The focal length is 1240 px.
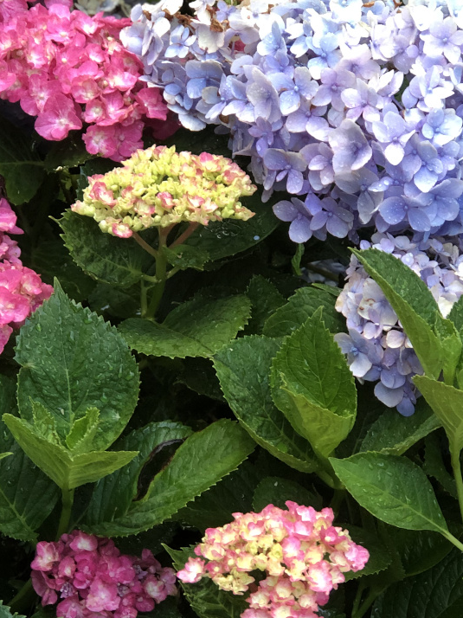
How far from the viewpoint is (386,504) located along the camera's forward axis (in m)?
0.84

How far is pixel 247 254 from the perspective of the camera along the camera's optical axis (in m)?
1.11

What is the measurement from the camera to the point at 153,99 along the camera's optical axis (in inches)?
42.4

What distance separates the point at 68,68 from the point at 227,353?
11.5 inches

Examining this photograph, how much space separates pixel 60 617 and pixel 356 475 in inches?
9.1

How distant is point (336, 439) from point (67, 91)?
0.38 m

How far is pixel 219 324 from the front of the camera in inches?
38.5

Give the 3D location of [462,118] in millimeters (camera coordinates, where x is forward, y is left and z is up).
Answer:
(1004, -186, 153)

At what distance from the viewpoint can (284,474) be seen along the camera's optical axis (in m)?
0.99

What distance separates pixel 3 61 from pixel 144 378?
295mm

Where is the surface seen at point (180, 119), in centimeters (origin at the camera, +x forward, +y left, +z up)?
(107, 4, 16)

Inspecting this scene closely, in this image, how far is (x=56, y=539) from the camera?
0.93 m

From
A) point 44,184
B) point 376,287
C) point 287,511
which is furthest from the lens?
point 44,184

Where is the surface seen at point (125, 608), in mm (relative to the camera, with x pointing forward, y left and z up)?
(891, 76, -216)

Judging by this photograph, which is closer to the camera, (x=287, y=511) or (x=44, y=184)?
(x=287, y=511)

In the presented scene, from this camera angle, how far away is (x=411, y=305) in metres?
0.89

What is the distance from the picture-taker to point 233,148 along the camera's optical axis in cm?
106

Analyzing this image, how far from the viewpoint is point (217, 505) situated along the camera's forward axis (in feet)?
3.18

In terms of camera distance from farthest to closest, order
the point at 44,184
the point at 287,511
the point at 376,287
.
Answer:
the point at 44,184
the point at 376,287
the point at 287,511

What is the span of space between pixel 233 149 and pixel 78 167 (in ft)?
0.54

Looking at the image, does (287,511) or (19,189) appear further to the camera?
(19,189)

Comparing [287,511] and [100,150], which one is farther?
[100,150]

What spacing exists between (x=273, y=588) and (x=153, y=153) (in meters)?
0.36
